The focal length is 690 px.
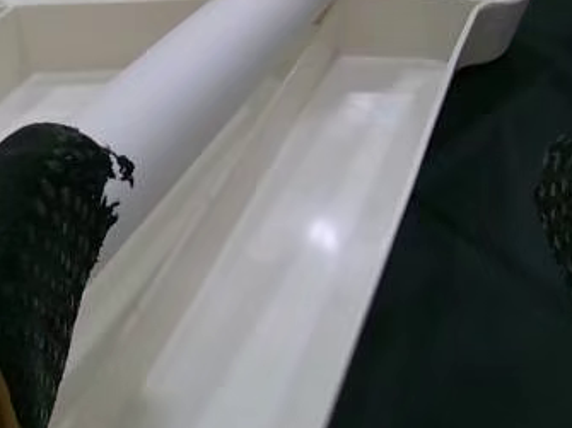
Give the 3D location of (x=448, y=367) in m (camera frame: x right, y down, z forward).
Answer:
(0.041, 0.039, 0.183)

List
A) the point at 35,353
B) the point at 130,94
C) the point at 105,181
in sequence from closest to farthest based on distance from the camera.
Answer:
the point at 35,353 → the point at 105,181 → the point at 130,94

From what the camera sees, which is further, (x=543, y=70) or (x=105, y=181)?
(x=543, y=70)

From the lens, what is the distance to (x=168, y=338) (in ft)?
0.57

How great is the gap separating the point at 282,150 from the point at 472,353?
82mm

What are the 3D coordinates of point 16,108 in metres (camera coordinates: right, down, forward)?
(-0.090, -0.035, 0.223)

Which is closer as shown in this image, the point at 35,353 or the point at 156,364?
the point at 35,353

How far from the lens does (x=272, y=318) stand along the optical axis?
181 mm

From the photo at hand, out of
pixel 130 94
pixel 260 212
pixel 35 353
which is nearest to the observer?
pixel 35 353

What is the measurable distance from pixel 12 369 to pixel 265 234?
13.6 centimetres

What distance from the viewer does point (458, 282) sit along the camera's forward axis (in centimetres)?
20.2

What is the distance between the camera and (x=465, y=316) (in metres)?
0.19

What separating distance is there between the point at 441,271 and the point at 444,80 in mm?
63

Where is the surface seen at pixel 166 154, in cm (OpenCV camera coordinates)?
(-2.5, -1.3, 14.4)

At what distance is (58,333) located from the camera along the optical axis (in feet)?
0.25

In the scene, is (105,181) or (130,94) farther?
(130,94)

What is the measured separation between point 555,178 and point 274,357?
96 millimetres

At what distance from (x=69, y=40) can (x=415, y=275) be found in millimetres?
138

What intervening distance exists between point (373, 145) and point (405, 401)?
83mm

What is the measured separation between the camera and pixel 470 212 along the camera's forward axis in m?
0.22

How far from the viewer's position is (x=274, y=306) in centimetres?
18.3

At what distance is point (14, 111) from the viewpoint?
22.2 centimetres

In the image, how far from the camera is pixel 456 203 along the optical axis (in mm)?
224
